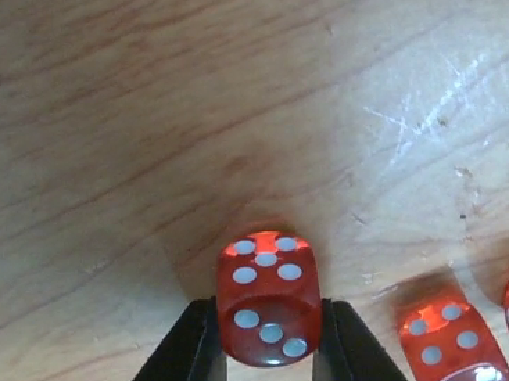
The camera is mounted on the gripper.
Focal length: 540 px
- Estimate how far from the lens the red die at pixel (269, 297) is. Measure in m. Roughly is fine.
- 0.08 m, roughly.
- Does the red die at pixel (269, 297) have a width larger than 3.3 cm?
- No
